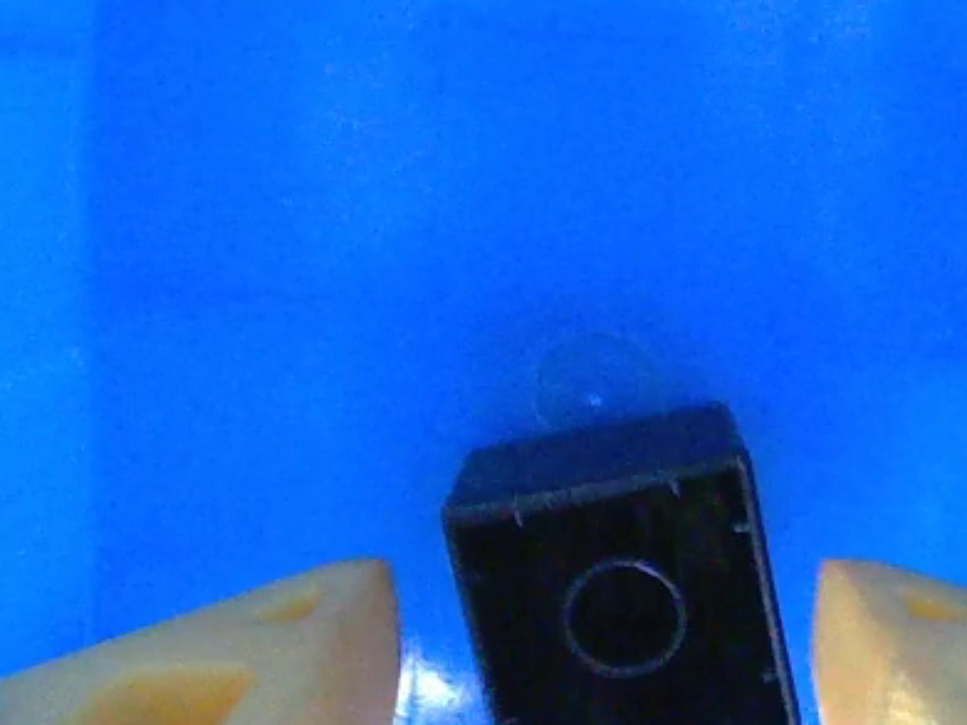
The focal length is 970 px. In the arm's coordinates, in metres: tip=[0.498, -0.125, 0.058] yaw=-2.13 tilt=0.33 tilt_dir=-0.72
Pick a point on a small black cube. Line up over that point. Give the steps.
Small black cube: pixel (607, 540)
Going straight down, the gripper lands at: (600, 576)
Offset right in the image ≈ 0.001 m
Offset up in the image ≈ 0.004 m
Image right, in the arm's axes = (cos(yaw), sin(yaw)) = (cos(-2.13), sin(-2.13)) = (-0.531, -0.848)
Image up, in the arm's axes = (-sin(yaw), cos(yaw)) = (0.848, -0.531)
Move = offset right × image right + offset up × image up = 0.001 × (-0.531, -0.848) + 0.004 × (0.848, -0.531) = (0.003, -0.003) m
New position = tip + move = (0.498, -0.125) + (0.003, -0.003) = (0.501, -0.128) m
Distance to move = √(0.003² + (-0.003)²) = 0.004 m
Lined up before the move (within 0.02 m)? 0.004 < 0.02, so yes
